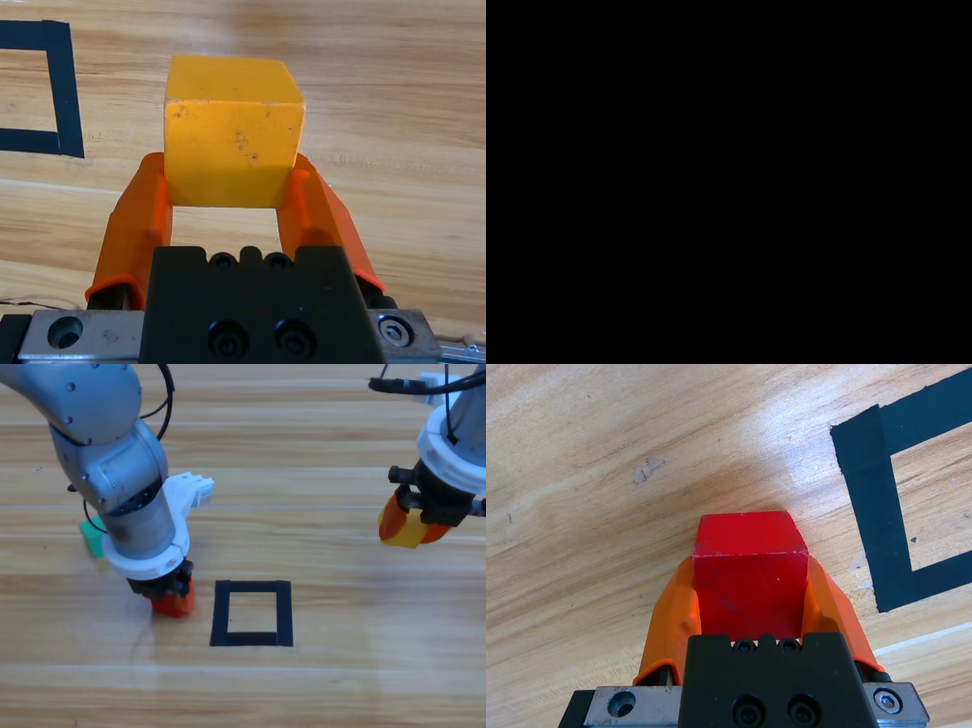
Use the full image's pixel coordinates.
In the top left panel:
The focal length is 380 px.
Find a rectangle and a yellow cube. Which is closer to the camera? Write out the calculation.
Rectangle: pixel (13, 86), depth ~ 28.0 cm
Yellow cube: pixel (232, 132), depth ~ 12.0 cm
Comparison: 12.0 < 28.0
Closer: yellow cube
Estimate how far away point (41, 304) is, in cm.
37.6
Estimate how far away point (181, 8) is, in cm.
23.8
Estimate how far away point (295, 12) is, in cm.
23.0
